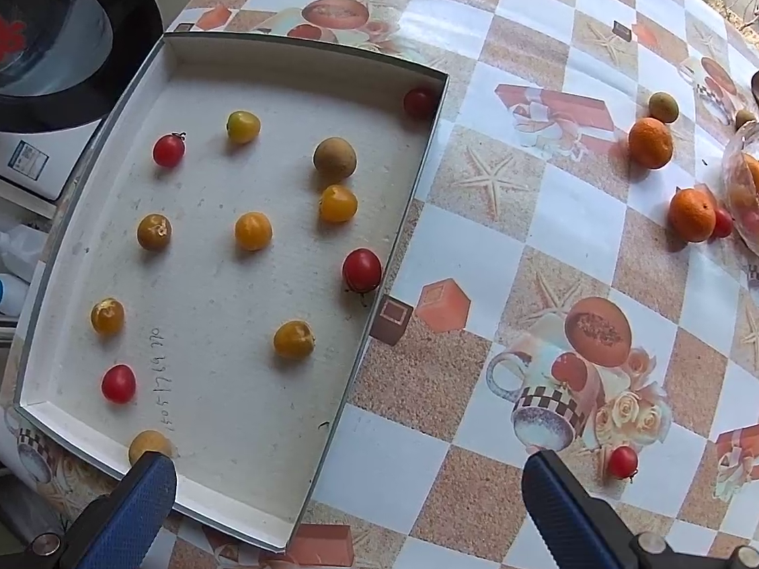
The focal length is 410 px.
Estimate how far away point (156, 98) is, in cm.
24.9
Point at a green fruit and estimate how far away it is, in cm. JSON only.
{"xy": [661, 104], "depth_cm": 20.9}
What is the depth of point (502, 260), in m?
0.230
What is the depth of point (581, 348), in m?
0.224
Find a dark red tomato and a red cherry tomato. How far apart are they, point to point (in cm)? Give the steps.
Dark red tomato: at (624, 459), depth ≈ 20.5 cm
Red cherry tomato: at (363, 271), depth ≈ 21.3 cm
Offset in the image plane ≈ 19.6 cm
Depth offset = 21.3 − 20.5 = 0.8 cm
Distance = √(offset in the image plane² + depth offset²) = √(19.6² + 0.8²) = 19.6 cm
